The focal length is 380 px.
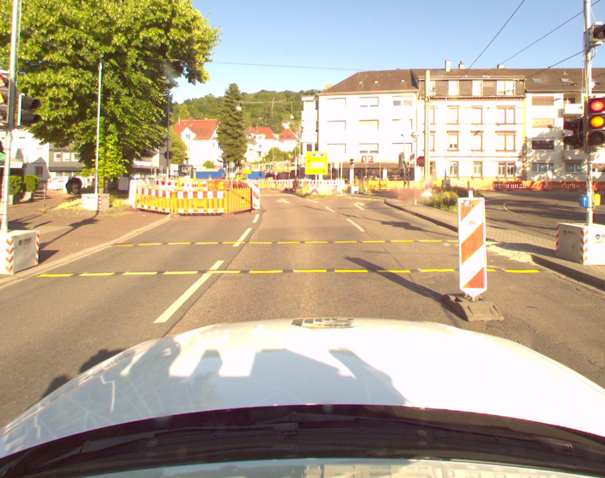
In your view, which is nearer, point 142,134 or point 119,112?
point 119,112

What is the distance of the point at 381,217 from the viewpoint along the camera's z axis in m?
14.1

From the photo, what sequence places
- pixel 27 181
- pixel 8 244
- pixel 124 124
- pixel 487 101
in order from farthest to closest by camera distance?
1. pixel 487 101
2. pixel 27 181
3. pixel 124 124
4. pixel 8 244

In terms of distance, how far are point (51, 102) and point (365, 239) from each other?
13498mm

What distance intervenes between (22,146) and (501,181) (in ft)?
237

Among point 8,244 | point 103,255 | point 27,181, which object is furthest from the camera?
point 27,181

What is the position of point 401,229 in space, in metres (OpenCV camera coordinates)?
(2.85, -0.29, 10.87)

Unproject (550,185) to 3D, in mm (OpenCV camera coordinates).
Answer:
(26441, -5617, 38909)

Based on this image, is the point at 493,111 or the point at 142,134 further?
the point at 493,111

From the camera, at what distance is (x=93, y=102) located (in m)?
15.4

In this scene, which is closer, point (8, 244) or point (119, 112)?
point (8, 244)

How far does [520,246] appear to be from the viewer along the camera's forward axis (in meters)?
7.71

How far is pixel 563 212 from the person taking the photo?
16.8m

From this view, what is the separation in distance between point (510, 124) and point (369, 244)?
45292mm

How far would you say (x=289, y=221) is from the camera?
13.1 m

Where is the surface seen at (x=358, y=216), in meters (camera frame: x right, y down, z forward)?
(2.18, -0.89, 14.71)

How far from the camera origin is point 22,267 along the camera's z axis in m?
6.77

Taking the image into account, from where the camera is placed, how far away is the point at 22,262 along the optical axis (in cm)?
675

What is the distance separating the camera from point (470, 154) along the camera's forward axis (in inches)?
1782

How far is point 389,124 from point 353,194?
20167 mm

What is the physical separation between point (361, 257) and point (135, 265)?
13.4 ft

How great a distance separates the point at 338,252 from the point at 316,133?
4345 cm

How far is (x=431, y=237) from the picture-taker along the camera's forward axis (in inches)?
374
